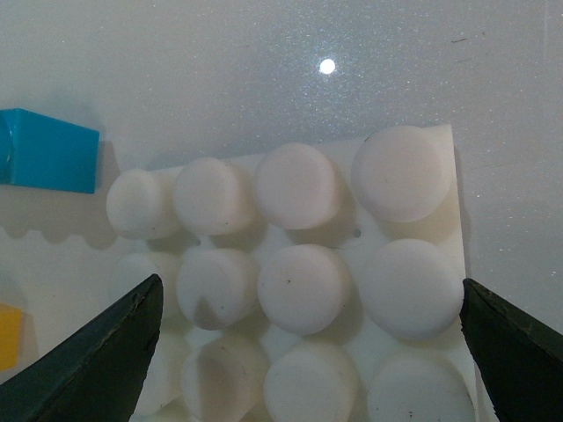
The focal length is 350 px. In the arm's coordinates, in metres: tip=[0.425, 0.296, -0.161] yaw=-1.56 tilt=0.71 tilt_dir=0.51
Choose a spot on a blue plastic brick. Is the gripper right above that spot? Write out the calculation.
Blue plastic brick: pixel (47, 153)
Spot straight below the gripper: (310, 293)
Error right in the image ≈ -0.122 m
Error up in the image ≈ 0.052 m
Image right, in the arm's axes = (cos(yaw), sin(yaw)) = (cos(-1.56), sin(-1.56)) = (0.011, -1.000)
Image up, in the arm's axes = (-sin(yaw), cos(yaw)) = (1.000, 0.011)
Move = error right × image right + error up × image up = -0.122 × (0.011, -1.000) + 0.052 × (1.000, 0.011) = (0.051, 0.123) m
Goal = tip + move = (0.425, 0.296) + (0.051, 0.123) = (0.476, 0.419) m
Distance to move = √(0.051² + 0.123²) = 0.133 m
Lined up (within 0.02 m)? 0.133 ≥ 0.02, so no
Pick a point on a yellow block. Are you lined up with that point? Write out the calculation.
Yellow block: pixel (10, 316)
Spot straight below the gripper: (310, 293)
Error right in the image ≈ -0.173 m
Error up in the image ≈ -0.027 m
Image right, in the arm's axes = (cos(yaw), sin(yaw)) = (cos(-1.56), sin(-1.56)) = (0.011, -1.000)
Image up, in the arm's axes = (-sin(yaw), cos(yaw)) = (1.000, 0.011)
Move = error right × image right + error up × image up = -0.173 × (0.011, -1.000) + (-0.027) × (1.000, 0.011) = (-0.029, 0.173) m
Goal = tip + move = (0.425, 0.296) + (-0.029, 0.173) = (0.396, 0.469) m
Distance to move = √((-0.029)² + 0.173²) = 0.175 m
Lined up (within 0.02 m)? 0.175 ≥ 0.02, so no
